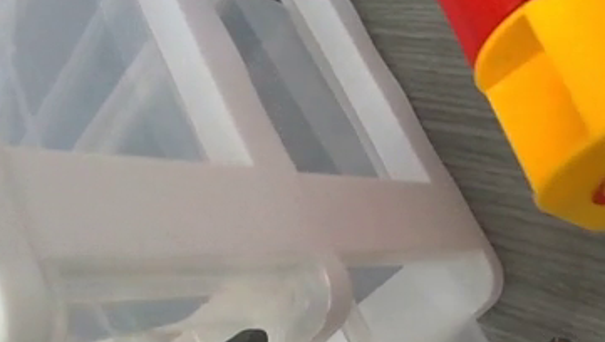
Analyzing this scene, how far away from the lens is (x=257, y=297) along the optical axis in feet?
0.467

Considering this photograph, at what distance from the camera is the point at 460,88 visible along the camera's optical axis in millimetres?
221

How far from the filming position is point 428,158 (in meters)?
0.211

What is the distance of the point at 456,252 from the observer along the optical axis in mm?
184

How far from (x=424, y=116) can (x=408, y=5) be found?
0.124 feet

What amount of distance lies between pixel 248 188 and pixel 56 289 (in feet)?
0.144

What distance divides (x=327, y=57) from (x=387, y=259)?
8.7 centimetres

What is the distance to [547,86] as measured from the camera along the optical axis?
0.452 ft

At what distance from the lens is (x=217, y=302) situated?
0.452 feet

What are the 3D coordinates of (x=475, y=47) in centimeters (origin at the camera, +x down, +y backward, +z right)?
(-2.5, -14.9, 3.6)

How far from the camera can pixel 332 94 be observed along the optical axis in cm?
22.9

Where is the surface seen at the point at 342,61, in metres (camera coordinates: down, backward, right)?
(-0.033, -0.228, 0.013)

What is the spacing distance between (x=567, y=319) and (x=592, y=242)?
0.022m

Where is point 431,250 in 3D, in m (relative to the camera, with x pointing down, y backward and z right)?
(0.020, -0.177, 0.032)

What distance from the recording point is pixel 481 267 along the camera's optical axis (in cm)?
19.2

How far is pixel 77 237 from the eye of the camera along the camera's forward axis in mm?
114

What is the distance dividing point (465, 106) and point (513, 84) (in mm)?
73
